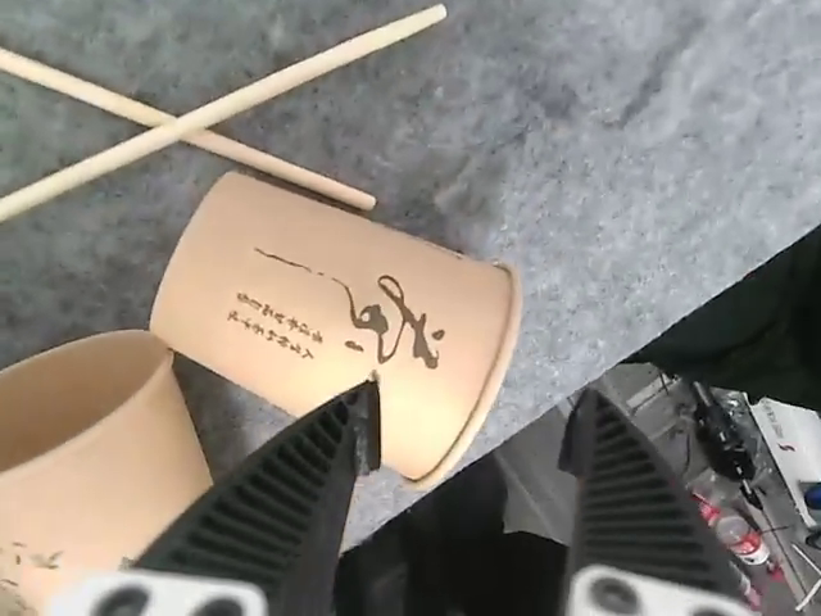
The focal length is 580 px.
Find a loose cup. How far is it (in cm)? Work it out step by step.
Position in the image: (334, 321)
Edge pixels: (188, 222), (495, 394)
Apparent span = √((495 - 188)² + (394 - 222)²) = 352 px
Actual span ≈ 9.0 cm
Depth = focal length × actual span / apparent span = 580 × 9.0 / 352 = 14.8 cm
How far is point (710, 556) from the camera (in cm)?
8.3
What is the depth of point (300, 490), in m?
0.10
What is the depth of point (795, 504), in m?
1.08
